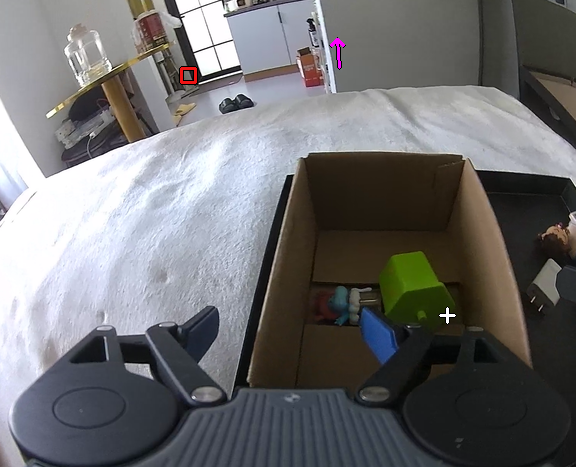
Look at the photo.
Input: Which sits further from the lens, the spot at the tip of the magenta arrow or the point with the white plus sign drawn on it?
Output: spot at the tip of the magenta arrow
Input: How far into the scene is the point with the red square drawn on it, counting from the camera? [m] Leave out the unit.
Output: 2.765
